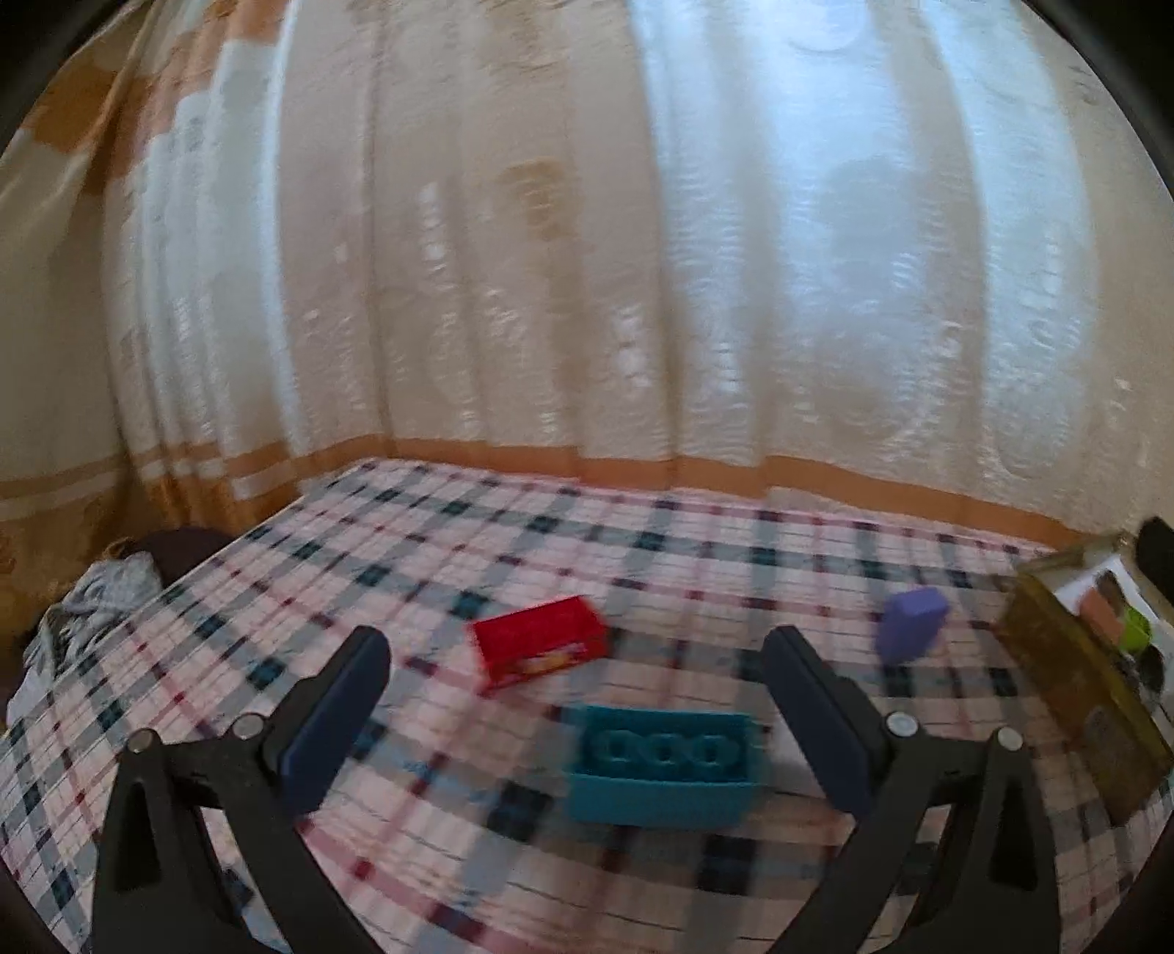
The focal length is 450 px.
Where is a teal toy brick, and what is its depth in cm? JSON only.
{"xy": [662, 764], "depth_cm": 12.7}
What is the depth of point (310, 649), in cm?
22.2
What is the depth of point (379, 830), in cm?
13.1
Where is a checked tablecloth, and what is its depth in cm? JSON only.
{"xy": [514, 558], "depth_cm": 30.9}
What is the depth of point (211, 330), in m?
0.424
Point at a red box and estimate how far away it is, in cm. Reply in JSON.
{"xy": [540, 643], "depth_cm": 20.7}
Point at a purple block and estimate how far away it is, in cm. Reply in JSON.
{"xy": [912, 624], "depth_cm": 17.9}
